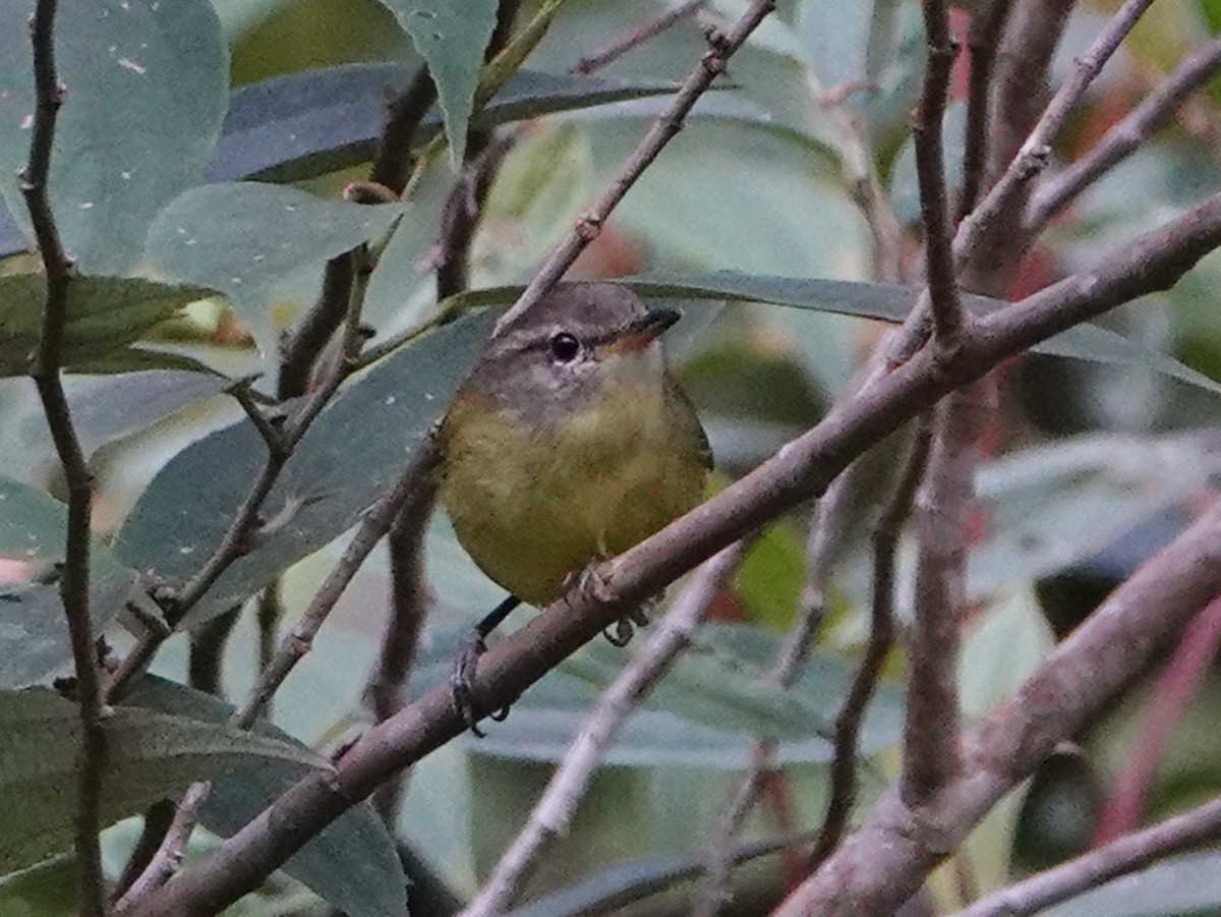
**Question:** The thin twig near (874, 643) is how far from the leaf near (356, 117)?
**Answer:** 132 mm

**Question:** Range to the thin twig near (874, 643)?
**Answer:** 536 mm

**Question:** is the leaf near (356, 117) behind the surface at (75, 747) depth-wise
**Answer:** yep

